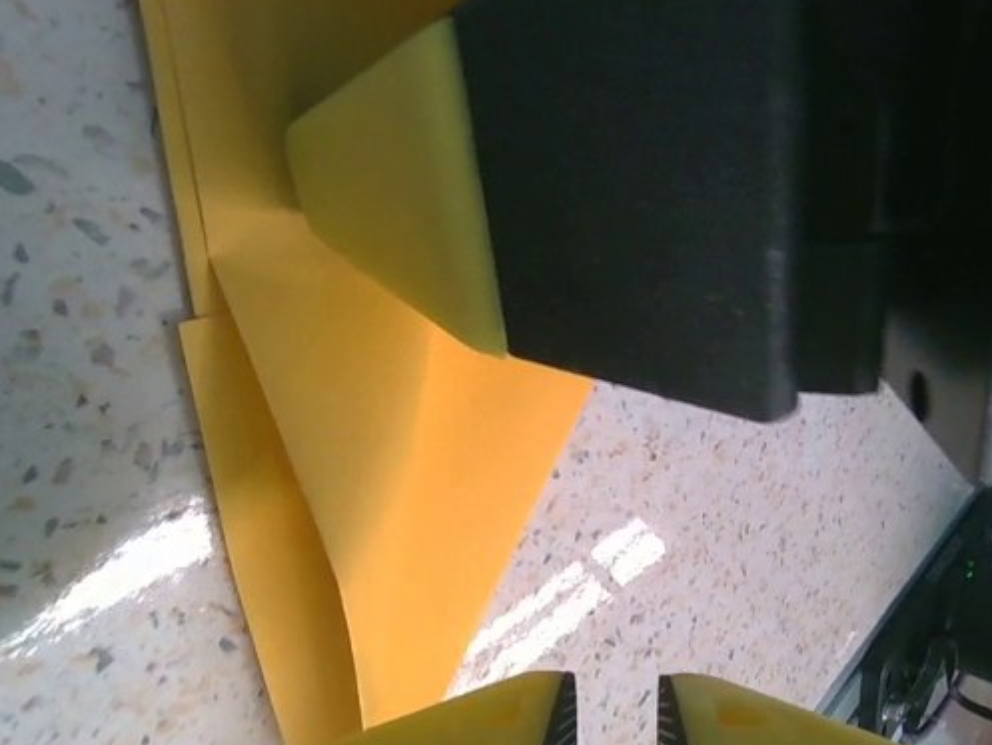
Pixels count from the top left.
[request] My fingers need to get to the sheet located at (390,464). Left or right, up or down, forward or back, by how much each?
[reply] Left by 3.8 cm, up by 0.7 cm and forward by 4.5 cm.
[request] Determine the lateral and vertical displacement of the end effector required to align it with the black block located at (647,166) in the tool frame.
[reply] Right by 0.3 cm and up by 6.0 cm.
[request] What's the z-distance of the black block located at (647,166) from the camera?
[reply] 7.7 cm.
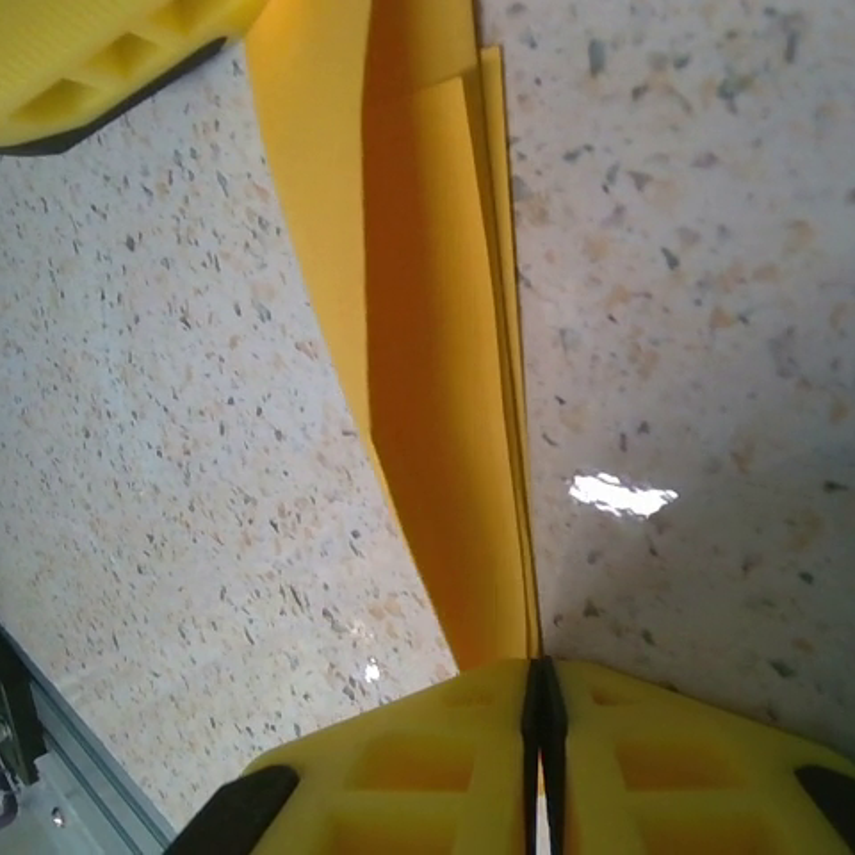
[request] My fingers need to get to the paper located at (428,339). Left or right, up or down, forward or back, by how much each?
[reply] Left by 1.5 cm, up by 4.4 cm and forward by 1.6 cm.
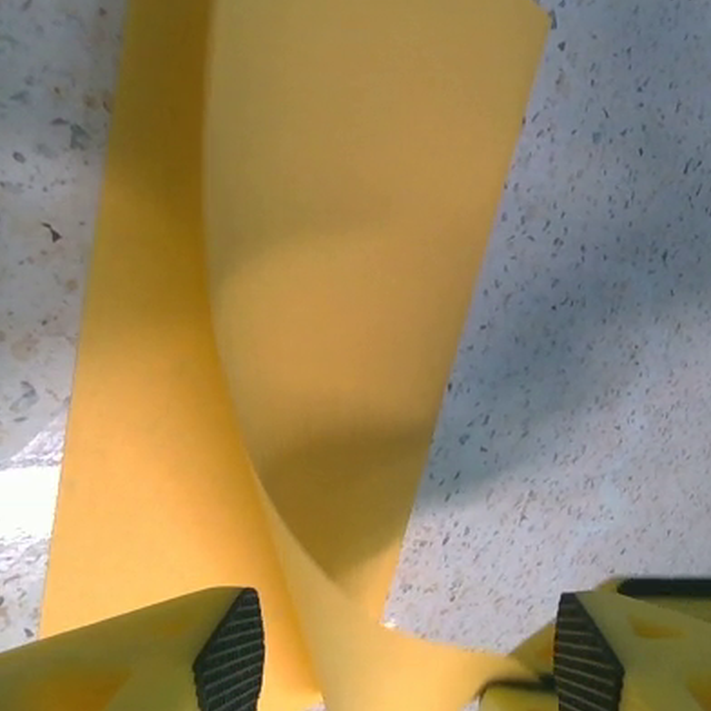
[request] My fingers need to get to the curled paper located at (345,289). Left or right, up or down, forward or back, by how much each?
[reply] Left by 1.5 cm, up by 1.6 cm and forward by 7.9 cm.
